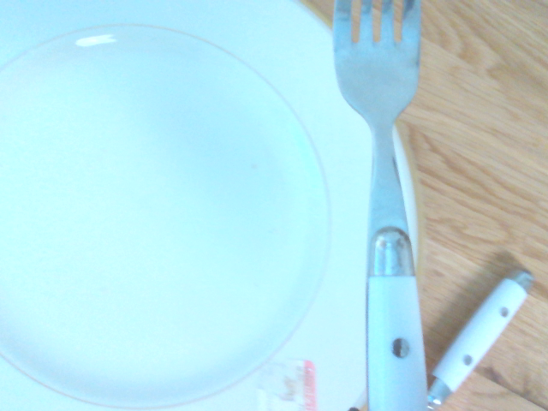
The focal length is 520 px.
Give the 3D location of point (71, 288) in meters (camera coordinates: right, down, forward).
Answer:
(-0.090, 0.039, 0.230)

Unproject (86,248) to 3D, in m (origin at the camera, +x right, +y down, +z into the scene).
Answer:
(-0.085, 0.022, 0.234)

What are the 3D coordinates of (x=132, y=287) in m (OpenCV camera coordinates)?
(-0.064, 0.039, 0.235)

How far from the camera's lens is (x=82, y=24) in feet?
0.795

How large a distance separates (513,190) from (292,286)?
12.9cm

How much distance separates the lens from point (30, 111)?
237mm

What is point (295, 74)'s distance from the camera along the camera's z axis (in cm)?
25.0

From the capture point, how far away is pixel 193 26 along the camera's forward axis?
249mm

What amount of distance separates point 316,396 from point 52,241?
0.439ft

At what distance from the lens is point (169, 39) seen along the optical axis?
0.249 m

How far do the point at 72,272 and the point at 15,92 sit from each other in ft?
0.281

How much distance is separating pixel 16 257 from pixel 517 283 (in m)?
0.233

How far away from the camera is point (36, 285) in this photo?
0.228m

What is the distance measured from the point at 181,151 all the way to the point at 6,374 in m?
0.122

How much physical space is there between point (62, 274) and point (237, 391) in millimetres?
93

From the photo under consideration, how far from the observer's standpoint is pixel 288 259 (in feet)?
0.807

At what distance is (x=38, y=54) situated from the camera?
0.786 feet

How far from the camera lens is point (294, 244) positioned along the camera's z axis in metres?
0.247
